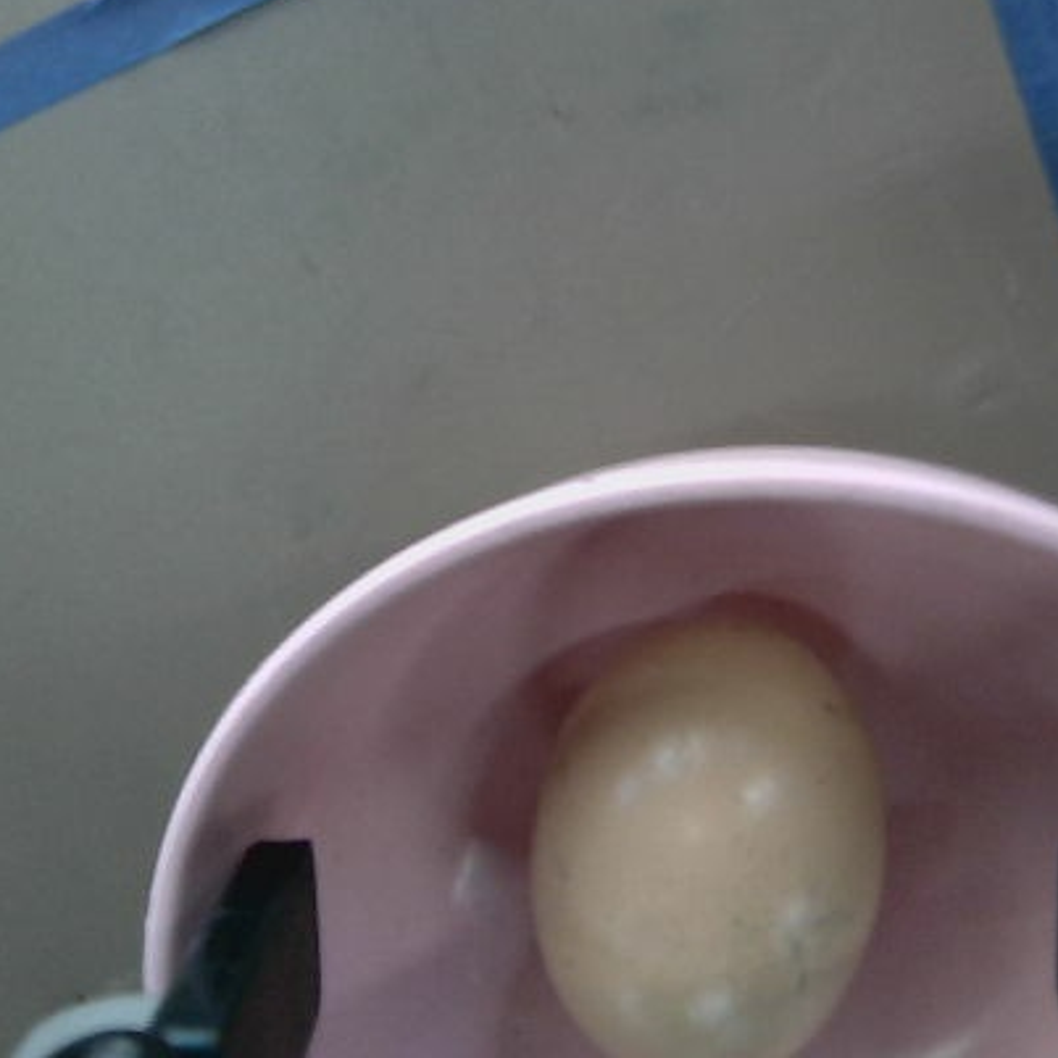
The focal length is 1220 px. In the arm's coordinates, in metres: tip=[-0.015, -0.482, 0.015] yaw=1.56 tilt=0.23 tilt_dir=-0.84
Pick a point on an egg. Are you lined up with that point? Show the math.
Egg: at (711, 801)
Spot straight below the gripper: (680, 867)
Error right in the image: about 0.005 m
Error up in the image: about 0.021 m
Image right, in the arm's axes = (cos(yaw), sin(yaw)) = (cos(1.56), sin(1.56)) = (0.011, 1.000)
Image up, in the arm's axes = (-sin(yaw), cos(yaw)) = (-1.000, 0.011)
Move = error right * image right + error up * image up = 0.005 * (0.011, 1.000) + 0.021 * (-1.000, 0.011) = (-0.021, 0.005) m
New position = tip + move = (-0.015, -0.482) + (-0.021, 0.005) = (-0.036, -0.477) m
Length of the move = sqrt((-0.021)^2 + 0.005^2) = 0.022 m
Lined up (within 0.02 m)? 0.022 >= 0.02, so no
